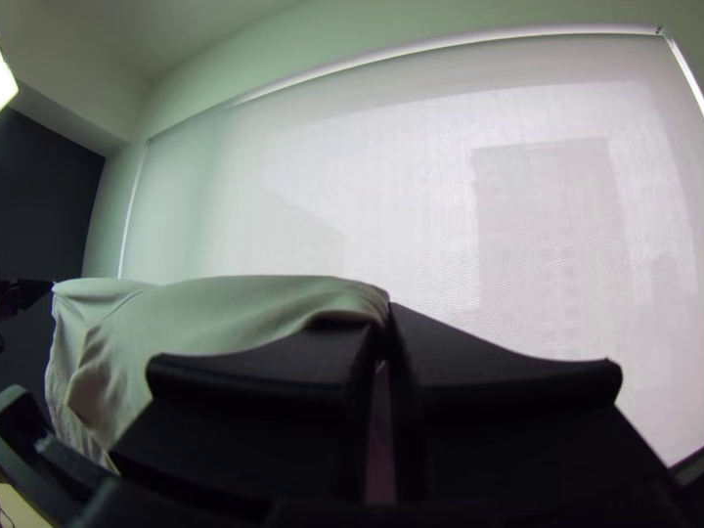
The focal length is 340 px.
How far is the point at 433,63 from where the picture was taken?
651mm

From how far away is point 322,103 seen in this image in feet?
2.511

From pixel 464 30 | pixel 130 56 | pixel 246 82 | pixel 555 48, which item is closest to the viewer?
pixel 555 48

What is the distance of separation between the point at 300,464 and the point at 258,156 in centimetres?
88.0

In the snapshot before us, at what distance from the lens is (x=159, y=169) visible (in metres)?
1.061

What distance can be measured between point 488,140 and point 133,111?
1.635 meters

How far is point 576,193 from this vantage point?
49.5cm

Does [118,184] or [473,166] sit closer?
[473,166]

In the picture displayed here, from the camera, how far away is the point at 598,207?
0.474m

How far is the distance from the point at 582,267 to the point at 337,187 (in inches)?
20.16

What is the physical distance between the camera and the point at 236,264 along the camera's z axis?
2.619 ft

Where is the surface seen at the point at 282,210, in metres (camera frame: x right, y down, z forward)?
(-0.163, -0.121, 0.761)

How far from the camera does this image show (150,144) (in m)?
1.151

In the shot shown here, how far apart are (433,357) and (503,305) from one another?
53.8 cm

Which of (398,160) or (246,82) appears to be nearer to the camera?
(398,160)

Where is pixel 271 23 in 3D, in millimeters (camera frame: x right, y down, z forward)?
(-310, -830, 940)

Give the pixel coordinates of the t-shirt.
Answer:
[229, 307]

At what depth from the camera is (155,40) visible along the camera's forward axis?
1069 millimetres
